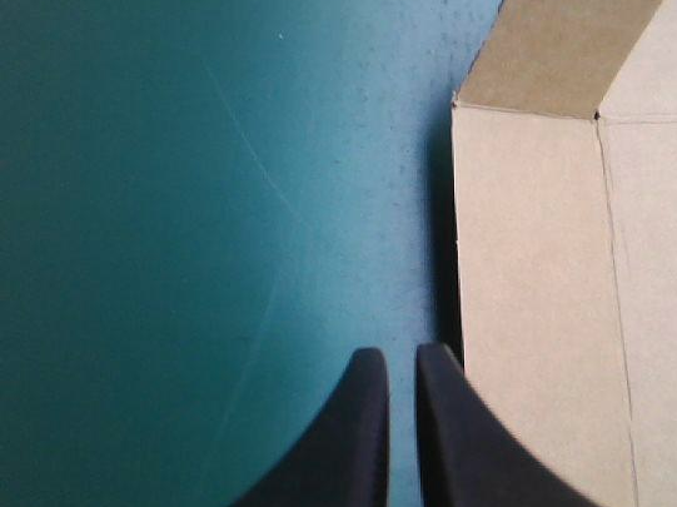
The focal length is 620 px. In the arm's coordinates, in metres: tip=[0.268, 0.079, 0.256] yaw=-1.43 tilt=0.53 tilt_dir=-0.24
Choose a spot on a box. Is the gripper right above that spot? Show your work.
Box: pixel (627, 104)
Going straight down, the gripper lands at: (317, 344)
Offset right in the image ~ 0.180 m
Offset up in the image ~ 0.130 m
Image right, in the arm's axes = (cos(yaw), sin(yaw)) = (cos(-1.43), sin(-1.43)) = (0.140, -0.990)
Image up, in the arm's axes = (-sin(yaw), cos(yaw)) = (0.990, 0.140)
Move = offset right * image right + offset up * image up = 0.180 * (0.140, -0.990) + 0.130 * (0.990, 0.140) = (0.154, -0.160) m
New position = tip + move = (0.268, 0.079) + (0.154, -0.160) = (0.422, -0.081) m
Distance to move = sqrt(0.154**2 + (-0.160)**2) = 0.222 m
Lined up (within 0.02 m)? 0.222 >= 0.02, so no
